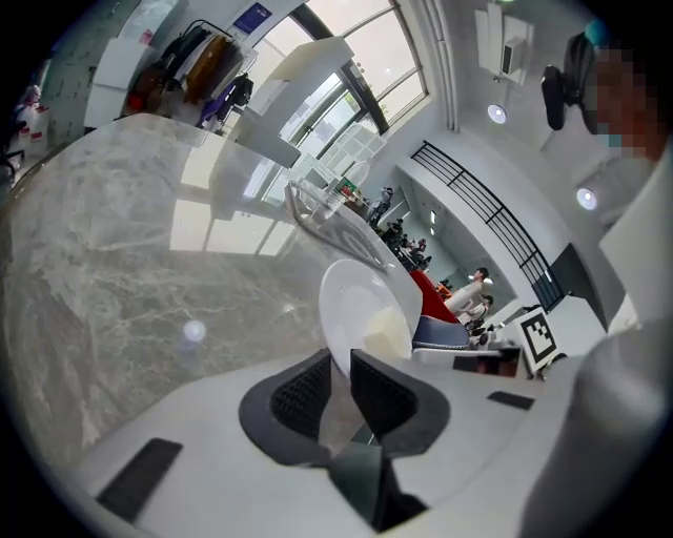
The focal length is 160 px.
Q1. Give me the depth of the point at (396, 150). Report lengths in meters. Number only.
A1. 3.806

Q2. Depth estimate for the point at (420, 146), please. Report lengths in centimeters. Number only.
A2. 395.1

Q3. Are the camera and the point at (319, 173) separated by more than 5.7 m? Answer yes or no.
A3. No.

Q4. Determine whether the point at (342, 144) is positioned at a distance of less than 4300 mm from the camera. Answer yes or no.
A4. Yes.

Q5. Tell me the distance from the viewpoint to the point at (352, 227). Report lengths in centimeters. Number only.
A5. 59.4

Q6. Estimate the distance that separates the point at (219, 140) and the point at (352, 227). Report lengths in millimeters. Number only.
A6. 513

